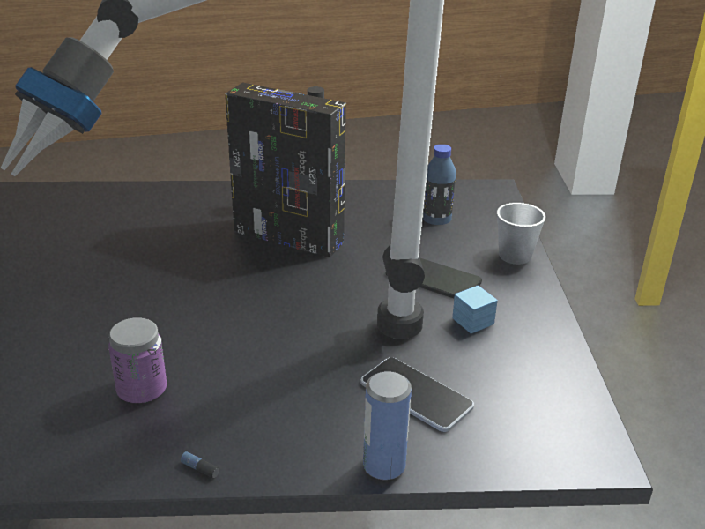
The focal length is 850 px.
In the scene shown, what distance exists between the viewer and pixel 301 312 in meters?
1.326

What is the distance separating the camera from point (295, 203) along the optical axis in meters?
1.433

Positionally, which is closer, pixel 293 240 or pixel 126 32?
pixel 126 32

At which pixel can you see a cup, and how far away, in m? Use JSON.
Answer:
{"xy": [518, 236], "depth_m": 1.415}

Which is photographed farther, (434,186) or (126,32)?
(434,186)

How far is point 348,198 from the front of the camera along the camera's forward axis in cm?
163.9

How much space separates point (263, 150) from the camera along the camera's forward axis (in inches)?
55.41

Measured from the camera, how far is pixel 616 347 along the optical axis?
263.6 centimetres

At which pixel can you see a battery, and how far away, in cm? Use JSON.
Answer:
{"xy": [199, 465], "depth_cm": 103.7}

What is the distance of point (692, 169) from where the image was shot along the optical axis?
255.2 centimetres

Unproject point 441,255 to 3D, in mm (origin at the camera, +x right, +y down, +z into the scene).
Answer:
(154, -16, 1474)

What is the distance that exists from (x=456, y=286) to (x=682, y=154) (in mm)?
1450

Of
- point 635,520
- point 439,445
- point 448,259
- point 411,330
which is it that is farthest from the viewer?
point 635,520

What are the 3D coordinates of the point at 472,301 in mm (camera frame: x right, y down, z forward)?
(181, 56, 1279)

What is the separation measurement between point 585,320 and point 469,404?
1716mm

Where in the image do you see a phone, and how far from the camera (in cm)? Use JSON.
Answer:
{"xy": [427, 396], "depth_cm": 115.6}

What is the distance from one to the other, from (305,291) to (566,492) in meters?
0.534

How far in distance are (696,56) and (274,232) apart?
1.516 metres

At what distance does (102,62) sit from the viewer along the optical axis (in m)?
1.099

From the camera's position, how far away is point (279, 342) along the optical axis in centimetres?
126.2

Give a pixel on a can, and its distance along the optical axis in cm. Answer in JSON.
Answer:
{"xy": [386, 425], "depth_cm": 98.5}
